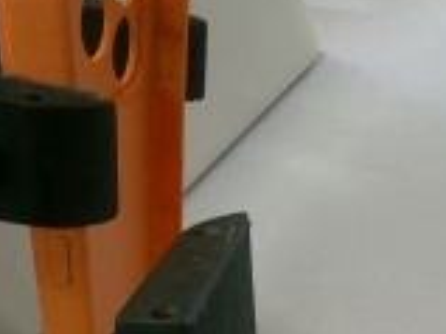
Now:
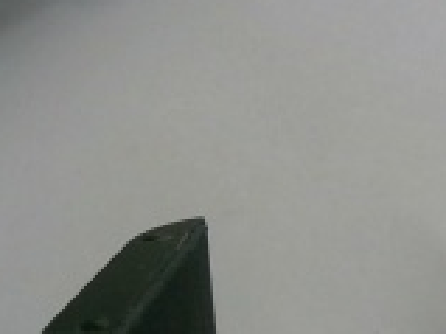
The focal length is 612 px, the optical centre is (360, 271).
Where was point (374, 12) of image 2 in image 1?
out of view
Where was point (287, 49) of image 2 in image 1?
out of view
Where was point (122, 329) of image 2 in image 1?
on the gripper
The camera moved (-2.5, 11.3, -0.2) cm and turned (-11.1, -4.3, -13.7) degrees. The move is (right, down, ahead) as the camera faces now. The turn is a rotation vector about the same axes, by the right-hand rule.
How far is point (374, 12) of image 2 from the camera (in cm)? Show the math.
Match in image 1: out of view, so can't triangulate
Depth ≈ 25.0 cm
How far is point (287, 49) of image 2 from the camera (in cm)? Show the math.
Match in image 1: out of view, so can't triangulate
Depth ≈ 25.3 cm
